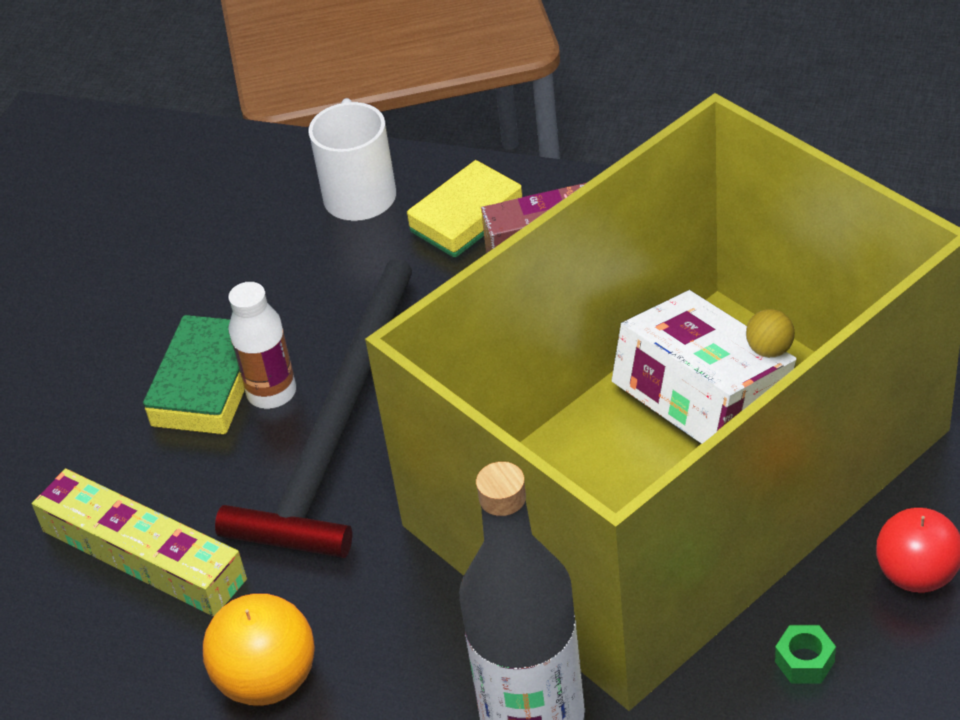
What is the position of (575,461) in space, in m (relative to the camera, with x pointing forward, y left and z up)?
(1.602, -0.080, -0.085)

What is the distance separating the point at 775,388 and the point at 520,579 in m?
0.240

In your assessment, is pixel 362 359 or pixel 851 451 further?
pixel 362 359

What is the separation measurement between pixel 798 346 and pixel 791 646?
0.322 metres

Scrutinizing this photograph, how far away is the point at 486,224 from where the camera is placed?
168.4 cm

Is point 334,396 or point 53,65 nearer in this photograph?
point 334,396

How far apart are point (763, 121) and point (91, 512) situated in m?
0.633

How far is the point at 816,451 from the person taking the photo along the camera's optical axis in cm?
143.2

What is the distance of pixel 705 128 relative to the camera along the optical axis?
157.9 centimetres

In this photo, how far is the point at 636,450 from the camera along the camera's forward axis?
1604 millimetres

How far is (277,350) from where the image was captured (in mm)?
1642

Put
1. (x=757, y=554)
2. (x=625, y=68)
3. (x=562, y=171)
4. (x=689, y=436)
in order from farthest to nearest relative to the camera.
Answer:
(x=625, y=68), (x=562, y=171), (x=689, y=436), (x=757, y=554)

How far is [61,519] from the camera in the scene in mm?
1569

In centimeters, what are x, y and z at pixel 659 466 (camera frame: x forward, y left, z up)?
(158.9, -14.9, -8.8)

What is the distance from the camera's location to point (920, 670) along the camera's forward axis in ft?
4.696

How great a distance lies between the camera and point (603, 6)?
3.424m

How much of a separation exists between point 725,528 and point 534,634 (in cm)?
20.0
